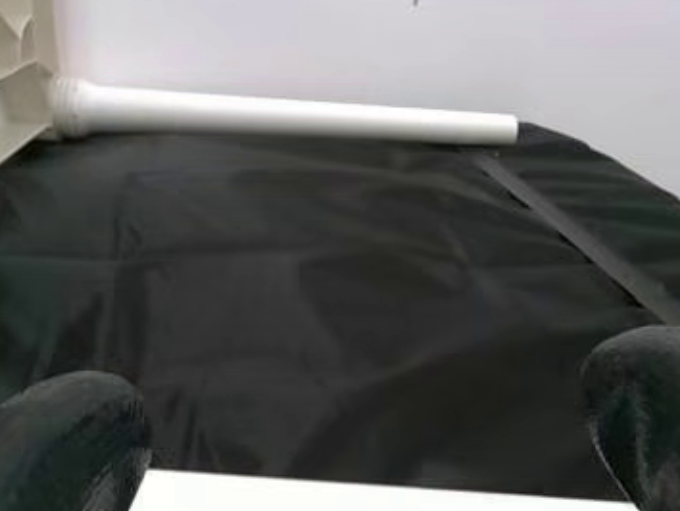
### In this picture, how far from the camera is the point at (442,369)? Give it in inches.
Approximately 11.5 in

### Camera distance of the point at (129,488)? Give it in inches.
Approximately 3.6 in

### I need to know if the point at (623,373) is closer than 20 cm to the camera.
Yes

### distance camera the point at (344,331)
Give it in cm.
Approximately 31.3 cm

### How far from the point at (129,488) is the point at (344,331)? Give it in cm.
Approximately 22.2 cm

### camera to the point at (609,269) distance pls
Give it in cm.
Approximately 39.0 cm

